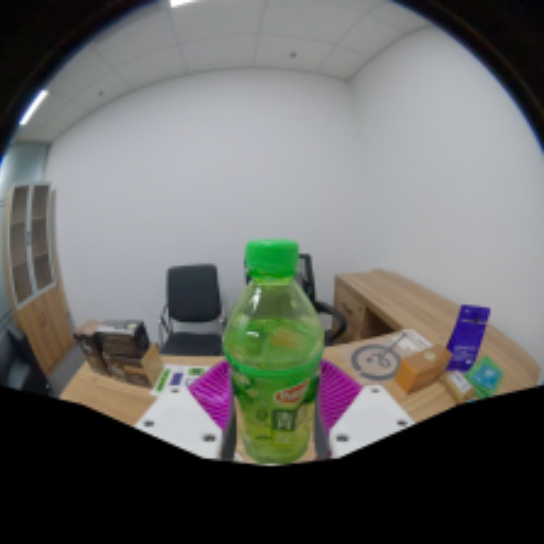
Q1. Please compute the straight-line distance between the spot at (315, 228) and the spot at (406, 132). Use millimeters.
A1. 1011 mm.

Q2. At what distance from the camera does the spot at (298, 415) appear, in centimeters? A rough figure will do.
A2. 10 cm.

